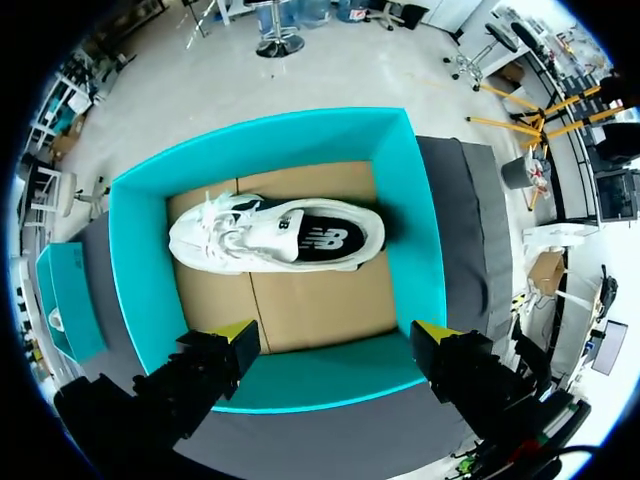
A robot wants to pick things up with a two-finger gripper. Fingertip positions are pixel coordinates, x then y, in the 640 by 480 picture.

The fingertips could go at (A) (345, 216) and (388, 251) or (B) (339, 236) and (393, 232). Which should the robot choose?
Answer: B

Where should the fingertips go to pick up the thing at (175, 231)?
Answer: [[268, 198], [276, 276]]

